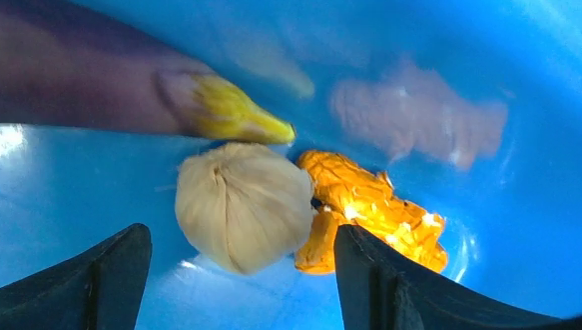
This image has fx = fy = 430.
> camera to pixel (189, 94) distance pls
Its depth is about 5.2 in.
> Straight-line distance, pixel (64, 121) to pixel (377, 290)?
Around 3.9 in, point to point.
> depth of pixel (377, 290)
3.8 in.
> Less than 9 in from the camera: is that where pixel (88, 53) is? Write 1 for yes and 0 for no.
1
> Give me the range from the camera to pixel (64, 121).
Somewhere near 4.8 in.
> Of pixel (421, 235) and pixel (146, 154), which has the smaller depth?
Pixel (146, 154) is the nearer one.
